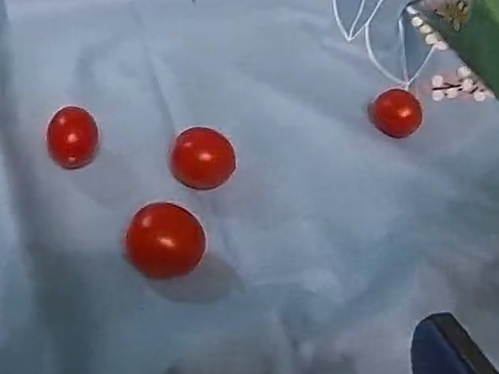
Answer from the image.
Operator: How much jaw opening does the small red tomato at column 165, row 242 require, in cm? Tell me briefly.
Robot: Roughly 3.1 cm.
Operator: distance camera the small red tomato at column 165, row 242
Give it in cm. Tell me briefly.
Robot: 21.1 cm.
